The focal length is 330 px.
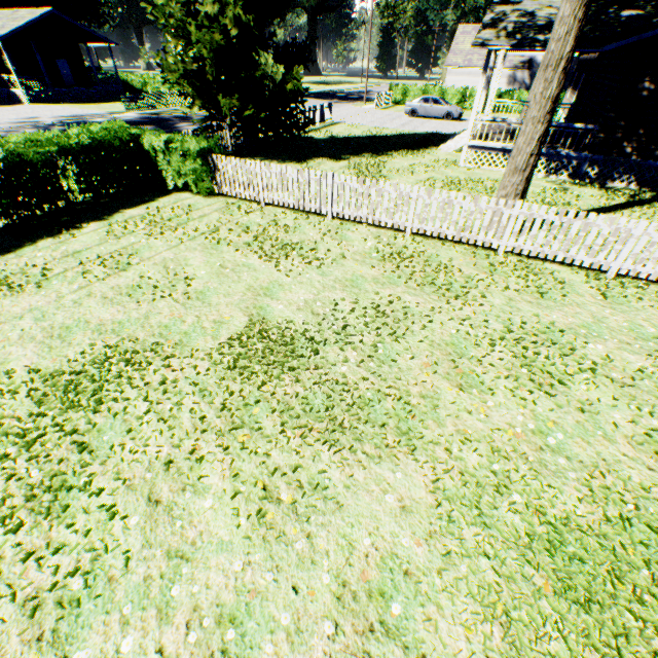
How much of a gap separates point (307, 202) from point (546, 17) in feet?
43.4

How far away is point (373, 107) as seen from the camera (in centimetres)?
3403

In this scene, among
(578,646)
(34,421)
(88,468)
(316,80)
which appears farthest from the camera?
(316,80)

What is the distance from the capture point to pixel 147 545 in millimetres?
3424

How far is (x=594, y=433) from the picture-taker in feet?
15.1

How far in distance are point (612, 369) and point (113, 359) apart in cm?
837

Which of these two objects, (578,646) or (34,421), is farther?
(34,421)

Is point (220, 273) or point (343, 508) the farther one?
point (220, 273)

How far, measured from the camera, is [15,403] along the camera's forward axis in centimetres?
475

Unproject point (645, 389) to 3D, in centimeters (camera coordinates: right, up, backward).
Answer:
(504, -96, -524)

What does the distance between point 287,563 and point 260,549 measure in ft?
1.03

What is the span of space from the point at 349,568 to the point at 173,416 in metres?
2.96

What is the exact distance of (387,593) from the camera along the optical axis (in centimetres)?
316

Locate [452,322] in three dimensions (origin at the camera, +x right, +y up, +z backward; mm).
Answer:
(2436, 131, -6469)

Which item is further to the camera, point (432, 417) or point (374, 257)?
point (374, 257)

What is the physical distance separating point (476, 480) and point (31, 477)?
17.6 ft

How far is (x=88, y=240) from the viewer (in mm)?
8906

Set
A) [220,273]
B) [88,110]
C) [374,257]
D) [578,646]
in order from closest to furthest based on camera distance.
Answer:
1. [578,646]
2. [220,273]
3. [374,257]
4. [88,110]

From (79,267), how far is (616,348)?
1139 centimetres

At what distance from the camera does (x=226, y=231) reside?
31.3ft

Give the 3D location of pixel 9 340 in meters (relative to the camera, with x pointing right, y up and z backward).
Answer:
(-5.60, -0.21, -5.77)

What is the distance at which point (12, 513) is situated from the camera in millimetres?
3592

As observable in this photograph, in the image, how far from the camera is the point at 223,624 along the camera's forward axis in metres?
2.96
